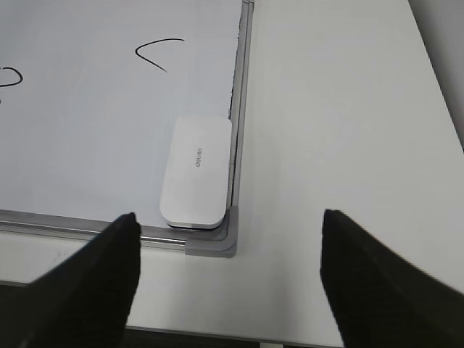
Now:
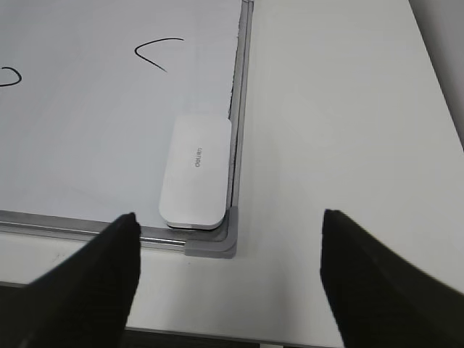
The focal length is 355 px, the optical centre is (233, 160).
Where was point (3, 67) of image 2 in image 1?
[4, 68]
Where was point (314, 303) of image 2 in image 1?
[313, 302]
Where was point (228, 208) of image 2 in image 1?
[229, 208]
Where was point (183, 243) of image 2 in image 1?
[184, 243]
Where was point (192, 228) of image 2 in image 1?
[192, 227]
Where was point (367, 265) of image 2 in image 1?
on the gripper
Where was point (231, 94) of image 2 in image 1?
[231, 95]
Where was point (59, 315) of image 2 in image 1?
on the gripper
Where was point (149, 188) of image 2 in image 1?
[150, 188]
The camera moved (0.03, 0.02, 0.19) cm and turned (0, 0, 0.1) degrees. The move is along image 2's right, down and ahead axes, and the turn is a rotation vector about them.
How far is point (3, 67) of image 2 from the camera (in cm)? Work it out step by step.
Match in image 1: (4, 68)
Lens distortion: small
With the camera's turn undone = (4, 68) rotated by (0, 0, -0.1) degrees = (4, 68)
Parallax in x = 4 - 3 = 1 px, too small to triangulate
Depth by eye: about 43.4 cm
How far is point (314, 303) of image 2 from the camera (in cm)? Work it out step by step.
Match in image 1: (313, 302)
Lens distortion: small
With the camera's turn undone = (313, 302) rotated by (0, 0, -0.1) degrees = (313, 302)
Parallax in x = 313 - 314 = -1 px, too small to triangulate
Depth by eye: about 31.4 cm
